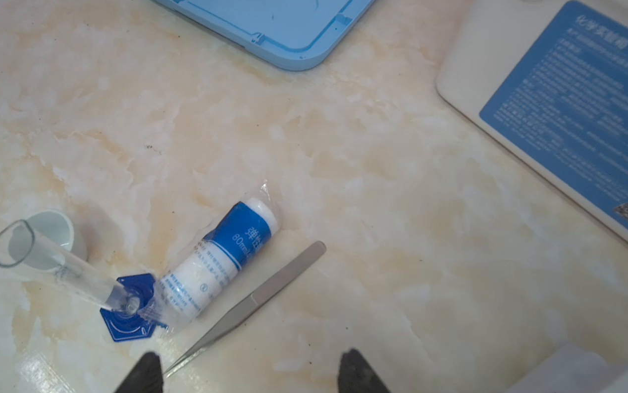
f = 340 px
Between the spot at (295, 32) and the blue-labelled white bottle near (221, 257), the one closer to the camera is the blue-labelled white bottle near (221, 257).
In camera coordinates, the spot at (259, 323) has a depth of 8.8 inches.
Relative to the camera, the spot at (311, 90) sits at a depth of 12.2 inches.
